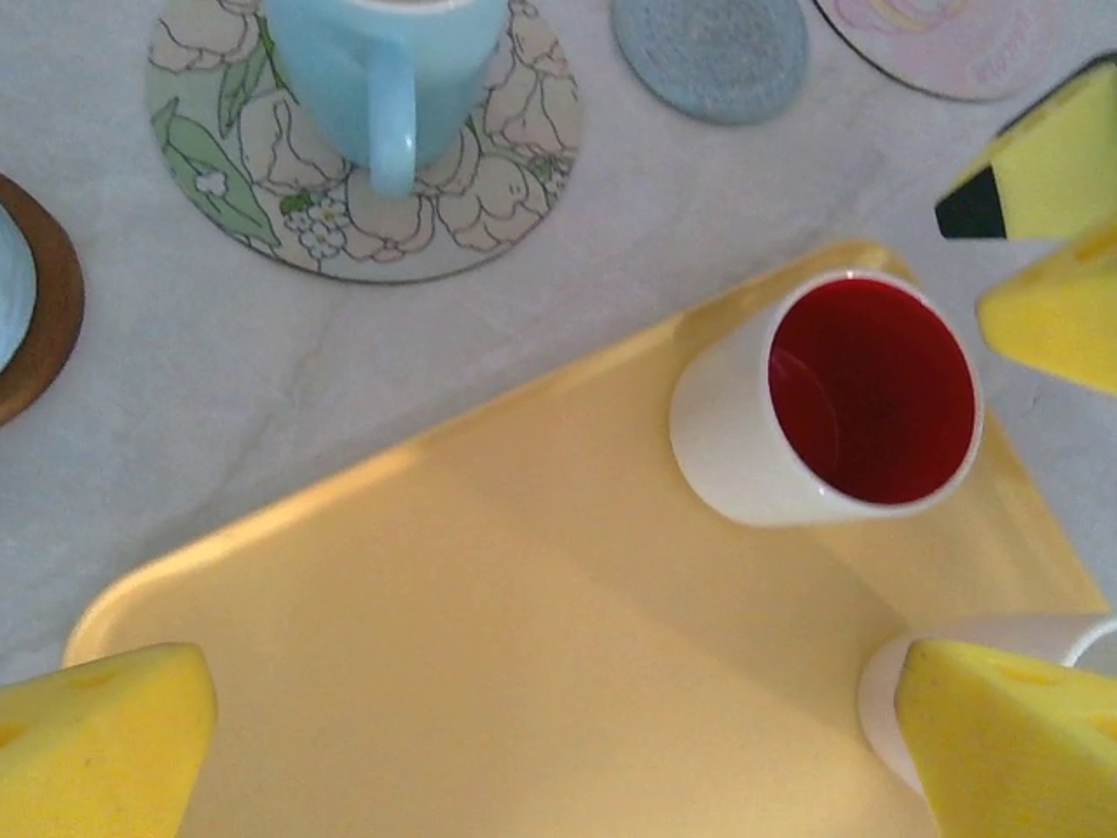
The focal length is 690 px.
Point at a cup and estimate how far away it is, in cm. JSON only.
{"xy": [831, 409], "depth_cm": 30.0}
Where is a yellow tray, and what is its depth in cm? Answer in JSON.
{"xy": [498, 632], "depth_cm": 25.8}
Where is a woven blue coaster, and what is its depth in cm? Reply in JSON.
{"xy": [723, 61], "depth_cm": 34.1}
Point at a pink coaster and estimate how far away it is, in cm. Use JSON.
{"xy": [948, 48], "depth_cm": 38.5}
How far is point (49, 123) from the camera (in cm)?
26.3
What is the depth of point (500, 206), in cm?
29.8
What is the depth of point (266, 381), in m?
0.261
